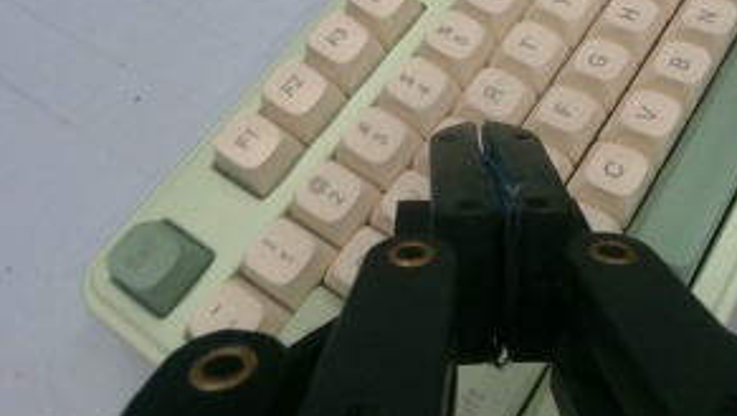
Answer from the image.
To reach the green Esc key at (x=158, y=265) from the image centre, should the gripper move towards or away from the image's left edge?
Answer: Towards.
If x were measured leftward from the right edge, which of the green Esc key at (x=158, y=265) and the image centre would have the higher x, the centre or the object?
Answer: The object.
